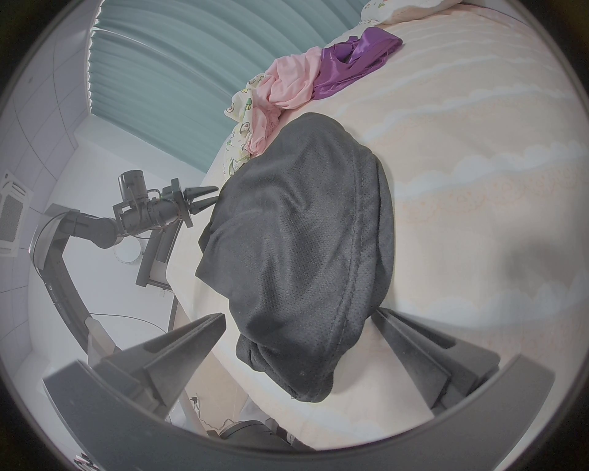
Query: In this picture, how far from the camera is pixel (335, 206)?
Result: around 10.9 cm
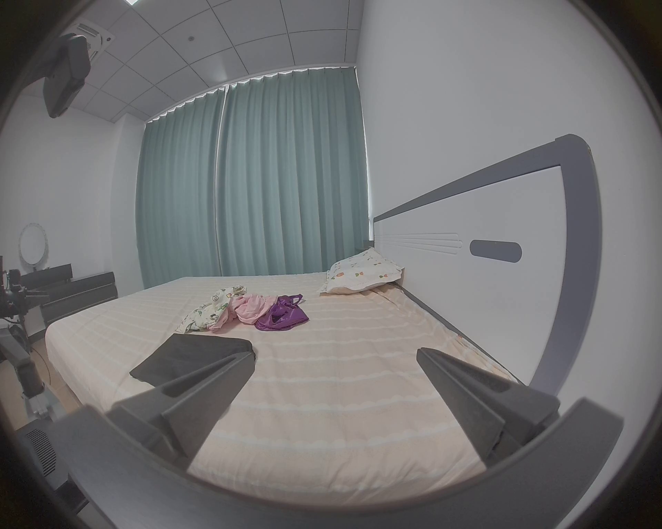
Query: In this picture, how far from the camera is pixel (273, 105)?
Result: around 159.3 cm
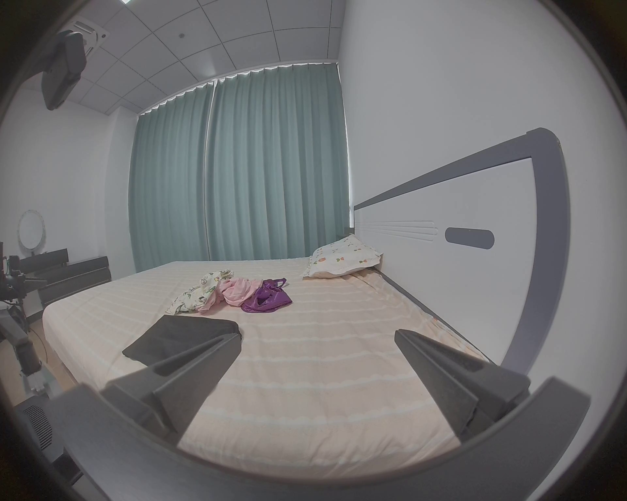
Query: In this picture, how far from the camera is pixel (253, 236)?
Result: around 187.3 cm
